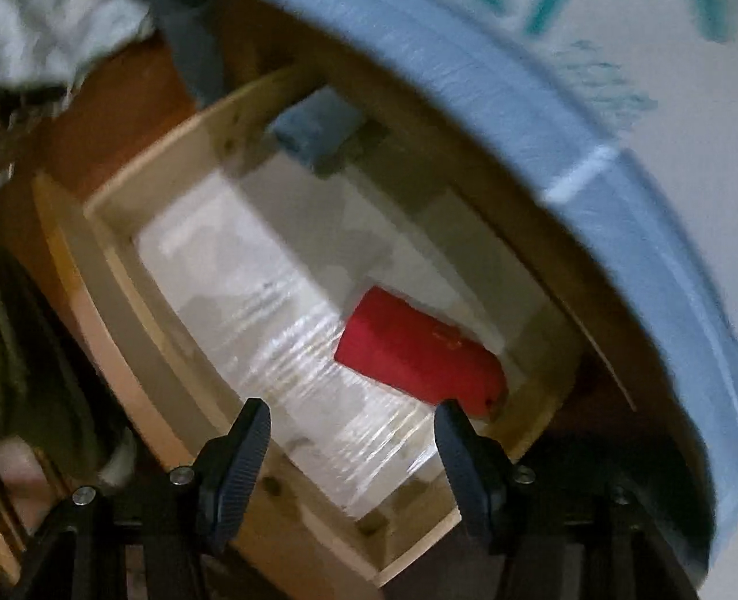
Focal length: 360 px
Operator: Depth estimate for the spot at (493, 82), please.
Robot: 8 centimeters.
Operator: i need the depth for the spot at (276, 552)
Robot: 13 centimeters.
Operator: In this picture, how far from the camera is the spot at (219, 501)?
Robot: 7 centimeters.
Operator: Could you work out the distance between the spot at (381, 230) and the spot at (134, 400)?
Robot: 24 centimeters.
Operator: the depth at the spot at (134, 400)?
Robot: 14 centimeters.
Operator: Let me check the distance from the spot at (276, 552) to the spot at (493, 82).
Robot: 20 centimeters.
Operator: Is the spot at (136, 124) in front of the spot at (166, 443), as seen from the camera?
Robot: No.
Operator: So how far is the spot at (136, 124) from the spot at (166, 443)?
Robot: 80 centimeters.
